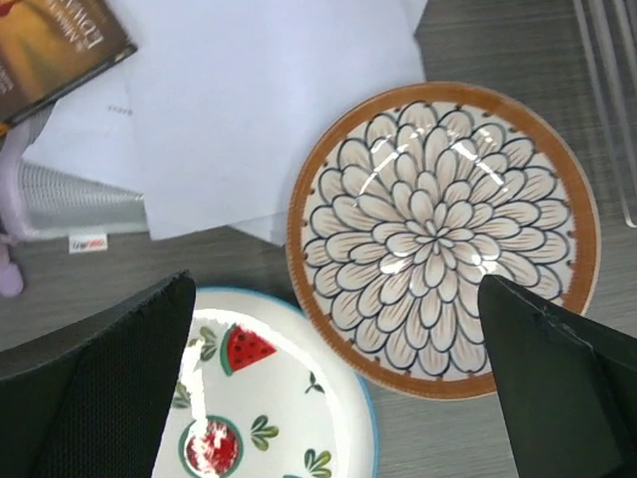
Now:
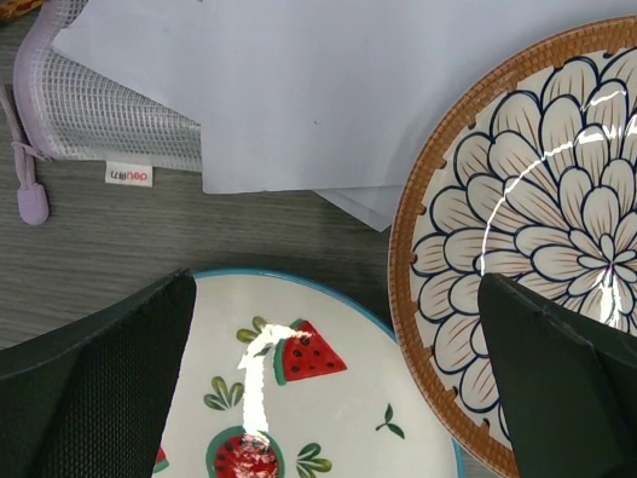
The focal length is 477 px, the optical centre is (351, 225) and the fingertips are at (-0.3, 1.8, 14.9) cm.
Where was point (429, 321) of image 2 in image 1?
[324, 297]
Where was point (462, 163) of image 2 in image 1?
[325, 190]
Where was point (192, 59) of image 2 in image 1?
[130, 152]
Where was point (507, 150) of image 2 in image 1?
[353, 177]
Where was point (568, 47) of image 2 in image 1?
[373, 108]
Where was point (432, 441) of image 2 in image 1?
[344, 386]
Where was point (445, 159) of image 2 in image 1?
[313, 187]
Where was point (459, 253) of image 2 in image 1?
[338, 250]
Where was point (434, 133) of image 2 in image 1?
[302, 171]
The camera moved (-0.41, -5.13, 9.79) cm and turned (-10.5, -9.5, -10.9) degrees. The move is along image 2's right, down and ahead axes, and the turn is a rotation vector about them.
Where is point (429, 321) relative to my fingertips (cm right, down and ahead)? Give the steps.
Match in image 1: (324, 297)
Lens distortion: small
Corrected for the turn = (324, 297) rotated by (10.5, 9.5, 10.9) degrees = (398, 211)
Disparity in y = 211 - 321 = -110 px
Pixels from centre = 211 - 225 = -14 px
Depth = (focal length * move down - pixels from centre * move ahead) / disparity = (477 * (-5.13) - (-14) * 9.79) / (-110) = (-2447.01 - (-137.06)) / (-110) = -2309.95 / (-110) = 21.0 cm
Right of the camera = (x - centre x) * depth / focal length = (429 - 351) * 21.0 / 477 = 3.4 cm
Down from the camera = (y - centre y) * depth / focal length = (321 - 225) * 21.0 / 477 = 4.2 cm
From the fingertips = (right, down, depth) - fingertips = (3.4, 4.2, 21.0) - (-0.3, 1.8, 14.9) = (3.7, 2.4, 6.1) cm
Would the fingertips close on that exact spot? no
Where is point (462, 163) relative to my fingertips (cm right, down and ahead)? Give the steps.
Match in image 1: (325, 190)
Lens distortion: small
Corrected for the turn = (325, 190) rotated by (10.5, 9.5, 10.9) degrees = (420, 103)
Disparity in y = 103 - 163 = -60 px
Pixels from centre = 103 - 225 = -122 px
Depth = (focal length * move down - pixels from centre * move ahead) / disparity = (477 * (-5.13) - (-122) * 9.79) / (-60) = (-2447.01 - (-1194.38)) / (-60) = -1252.63 / (-60) = 20.9 cm
Right of the camera = (x - centre x) * depth / focal length = (462 - 351) * 20.9 / 477 = 4.9 cm
Down from the camera = (y - centre y) * depth / focal length = (163 - 225) * 20.9 / 477 = -2.7 cm
From the fingertips = (right, down, depth) - fingertips = (4.9, -2.7, 20.9) - (-0.3, 1.8, 14.9) = (5.2, -4.5, 6.0) cm
Would the fingertips close on that exact spot? no
